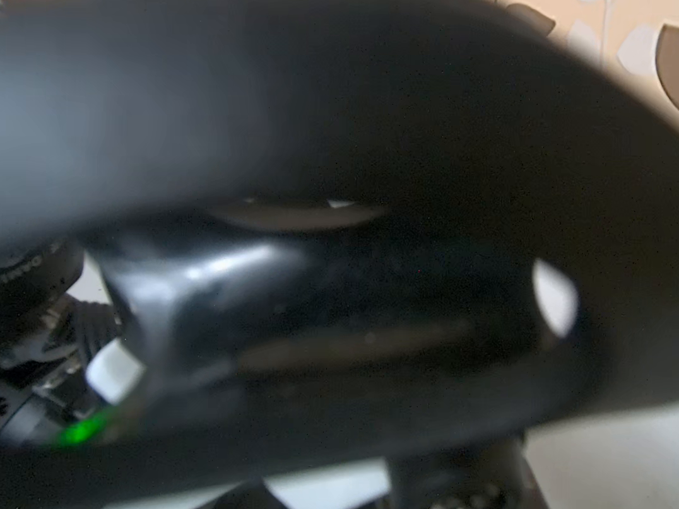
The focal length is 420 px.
### which is nearer, the point at (19,421) or the point at (433,503)
The point at (433,503)

### which is nearer, the point at (678,479) or the point at (623,35)
The point at (678,479)

### which is nearer, the point at (387,503) or the point at (643,503)
The point at (387,503)

### What's the length of the vector from the point at (433,503) to the point at (19,421) in cm?
13 cm

### What is the direct line distance between the point at (643,503) and the point at (387,503) in cm?
20 cm

